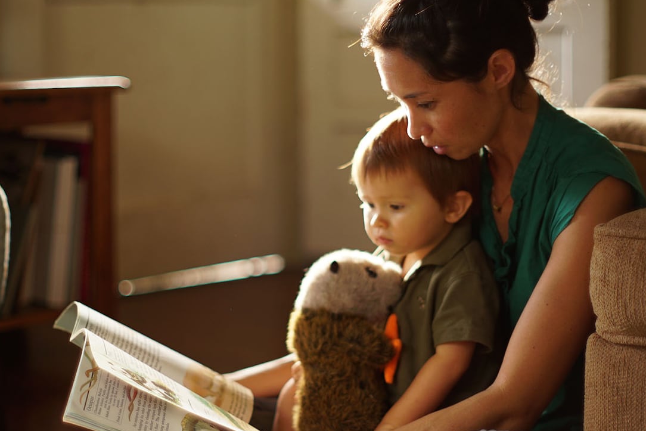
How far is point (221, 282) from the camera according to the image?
3005 mm

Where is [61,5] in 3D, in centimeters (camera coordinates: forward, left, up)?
(265, 70, 56)

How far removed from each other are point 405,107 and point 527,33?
0.17 metres

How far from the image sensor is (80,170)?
7.34 feet

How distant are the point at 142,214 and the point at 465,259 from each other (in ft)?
5.70

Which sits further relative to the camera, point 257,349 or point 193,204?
point 193,204

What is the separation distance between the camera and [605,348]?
104 centimetres

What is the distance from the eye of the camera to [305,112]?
3211 mm

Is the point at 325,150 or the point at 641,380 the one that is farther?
the point at 325,150

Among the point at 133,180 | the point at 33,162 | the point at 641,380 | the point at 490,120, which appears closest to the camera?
the point at 641,380

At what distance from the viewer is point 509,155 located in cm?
128

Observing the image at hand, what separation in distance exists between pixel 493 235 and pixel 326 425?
33cm

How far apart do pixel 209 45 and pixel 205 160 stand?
35 centimetres

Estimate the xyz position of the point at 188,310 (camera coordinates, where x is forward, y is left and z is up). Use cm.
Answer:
(265, 36, -26)

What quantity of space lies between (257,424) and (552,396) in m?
0.43

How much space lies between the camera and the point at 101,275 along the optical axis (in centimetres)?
223

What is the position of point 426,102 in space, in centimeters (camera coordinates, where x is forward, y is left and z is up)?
(119, -12, 13)

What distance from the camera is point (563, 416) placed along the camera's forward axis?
1.26m

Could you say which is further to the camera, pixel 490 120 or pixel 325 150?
pixel 325 150

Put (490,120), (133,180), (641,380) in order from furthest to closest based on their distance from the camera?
(133,180), (490,120), (641,380)

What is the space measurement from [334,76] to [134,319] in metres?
1.06

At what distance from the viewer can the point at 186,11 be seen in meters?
2.94

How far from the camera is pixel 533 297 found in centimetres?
115
